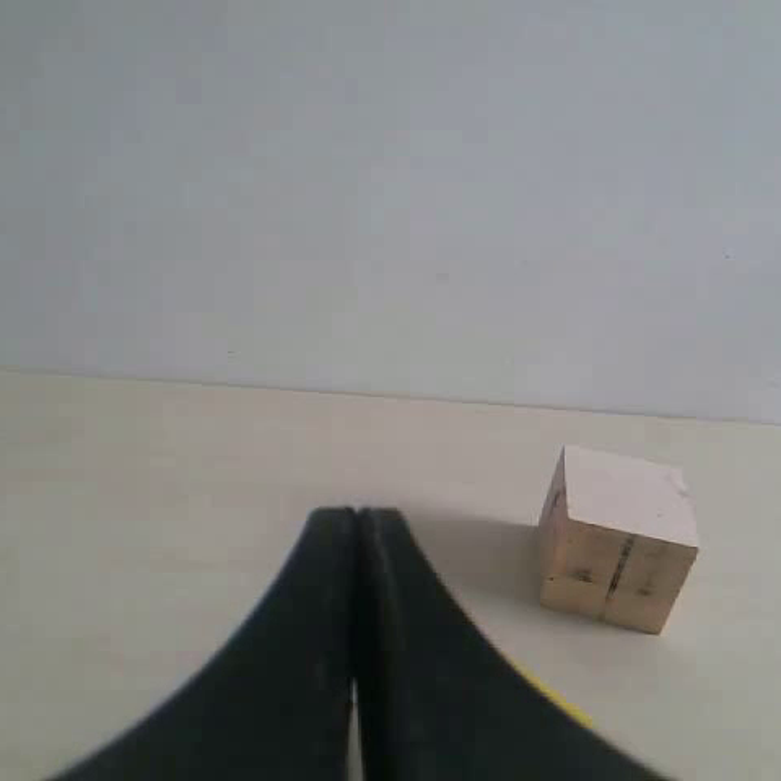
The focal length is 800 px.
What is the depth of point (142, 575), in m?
0.512
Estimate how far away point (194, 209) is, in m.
0.617
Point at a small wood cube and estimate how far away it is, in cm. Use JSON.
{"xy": [615, 524], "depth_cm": 49.1}
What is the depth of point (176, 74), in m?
0.565
